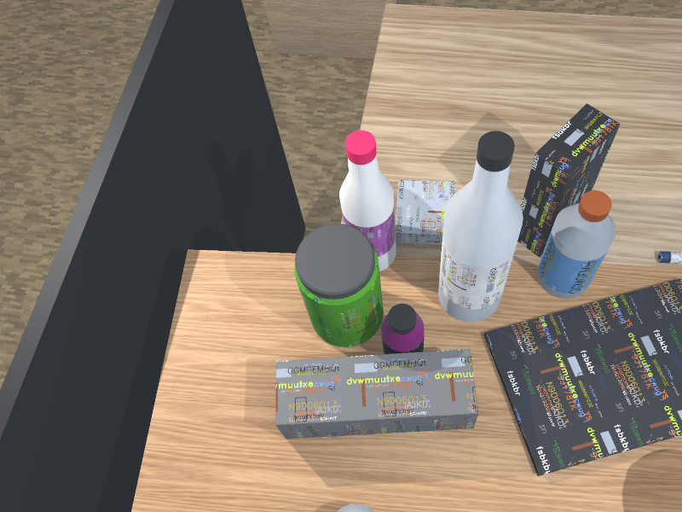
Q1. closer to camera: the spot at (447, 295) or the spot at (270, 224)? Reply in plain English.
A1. That's the spot at (447, 295).

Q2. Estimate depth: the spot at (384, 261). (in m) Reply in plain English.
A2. Its depth is about 0.834m.

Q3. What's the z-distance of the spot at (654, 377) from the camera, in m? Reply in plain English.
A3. The spot at (654, 377) sits about 0.747m away.

